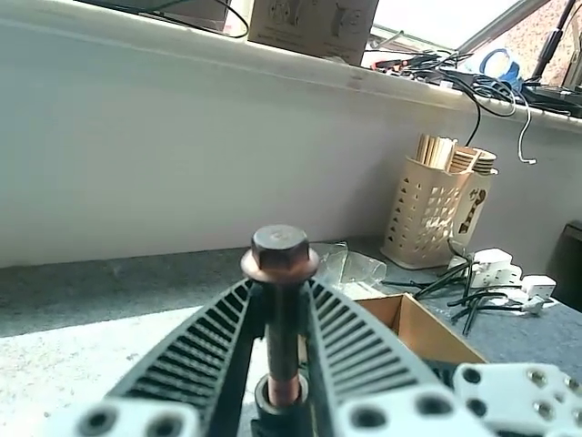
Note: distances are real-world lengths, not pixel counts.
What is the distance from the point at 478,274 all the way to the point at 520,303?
0.066m

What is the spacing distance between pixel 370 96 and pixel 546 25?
0.941 meters

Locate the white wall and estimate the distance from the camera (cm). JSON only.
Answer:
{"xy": [137, 137], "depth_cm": 45.2}

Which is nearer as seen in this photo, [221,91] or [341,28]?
[221,91]

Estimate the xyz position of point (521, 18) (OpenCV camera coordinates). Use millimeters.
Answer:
(685, -592, 1217)

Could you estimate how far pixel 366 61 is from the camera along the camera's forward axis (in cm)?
70.2

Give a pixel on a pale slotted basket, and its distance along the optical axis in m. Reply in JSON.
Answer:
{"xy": [436, 219], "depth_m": 0.612}

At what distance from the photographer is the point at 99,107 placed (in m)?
0.421

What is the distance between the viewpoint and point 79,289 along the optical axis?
42.1 cm

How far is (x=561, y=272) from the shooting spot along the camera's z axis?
1.194 metres

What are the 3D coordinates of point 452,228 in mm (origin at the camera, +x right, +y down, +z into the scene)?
(252, 15, 641)

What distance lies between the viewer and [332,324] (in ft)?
0.334

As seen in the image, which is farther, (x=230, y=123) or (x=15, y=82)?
(x=230, y=123)

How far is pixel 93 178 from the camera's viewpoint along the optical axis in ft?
1.462

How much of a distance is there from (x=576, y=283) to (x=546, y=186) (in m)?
0.512

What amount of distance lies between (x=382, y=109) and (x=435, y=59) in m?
0.207

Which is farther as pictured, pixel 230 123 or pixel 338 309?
pixel 230 123

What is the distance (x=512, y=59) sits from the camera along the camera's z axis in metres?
0.878

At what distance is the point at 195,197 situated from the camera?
517mm
